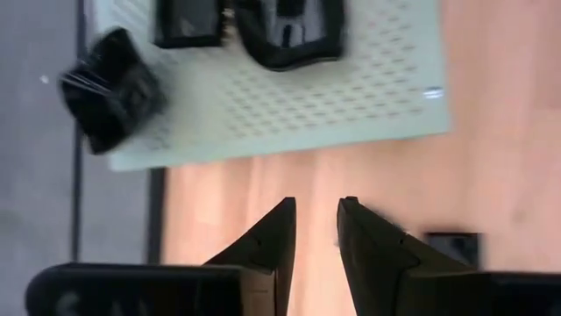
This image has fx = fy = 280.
**Question:** Tell me the distance from the viewpoint to the point at (x=381, y=137). Measure in cm.
**Answer:** 23 centimeters

**Question:** Tell me the distance from the viewpoint to the point at (x=389, y=247). Measure in cm.
**Answer:** 7 centimeters

**Question:** Tell me the distance from the viewpoint to the point at (x=475, y=40). Measure in cm.
**Answer:** 34 centimeters

**Question:** Tell me the distance from the viewpoint to the point at (x=376, y=206). Measure in cm.
**Answer:** 37 centimeters

**Question:** Tell me the distance from the viewpoint to the point at (x=294, y=68). Measure in cm.
**Answer:** 22 centimeters

**Question:** Tell me the distance from the viewpoint to the point at (x=249, y=259). Measure in cm.
**Answer:** 6 centimeters

